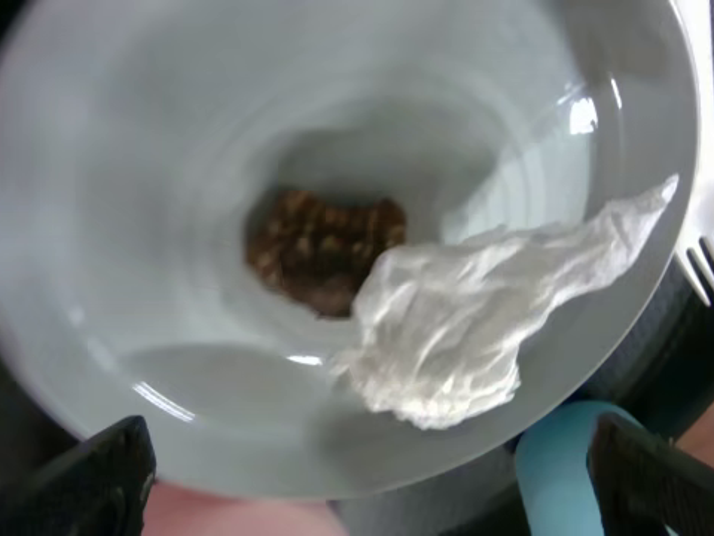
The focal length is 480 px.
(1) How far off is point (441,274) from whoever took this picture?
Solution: 113 millimeters
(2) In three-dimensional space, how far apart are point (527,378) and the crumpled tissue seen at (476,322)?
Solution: 79 millimeters
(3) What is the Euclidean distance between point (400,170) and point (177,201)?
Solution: 59 millimeters
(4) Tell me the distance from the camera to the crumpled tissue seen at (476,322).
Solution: 115 millimeters
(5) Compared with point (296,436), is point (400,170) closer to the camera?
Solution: Yes
